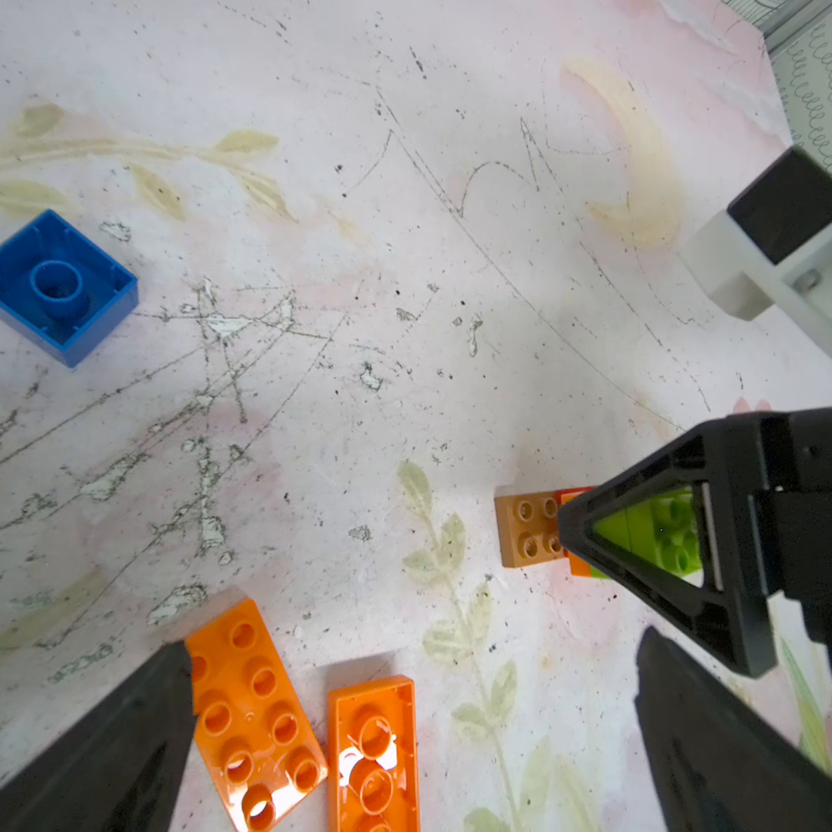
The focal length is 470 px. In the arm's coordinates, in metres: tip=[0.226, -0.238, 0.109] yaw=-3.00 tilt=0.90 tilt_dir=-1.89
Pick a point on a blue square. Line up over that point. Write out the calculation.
Blue square: pixel (46, 281)
Spot straight below the gripper: (293, 622)
Offset right in the picture ≈ -0.091 m
Offset up in the picture ≈ 0.100 m
Picture right, in the arm's axes = (cos(yaw), sin(yaw)) = (cos(-3.00), sin(-3.00)) = (-0.990, -0.141)
Picture up, in the arm's axes = (-sin(yaw), cos(yaw)) = (0.141, -0.990)
Move = offset right · picture right + offset up · picture up = -0.091 · (-0.990, -0.141) + 0.100 · (0.141, -0.990) = (0.104, -0.086) m
Target = tip + move = (0.226, -0.238) + (0.104, -0.086) = (0.330, -0.324) m
Length of the move = √(0.104² + (-0.086)²) = 0.135 m
Lined up before moving (within 0.02 m)? 0.135 ≥ 0.02, so no
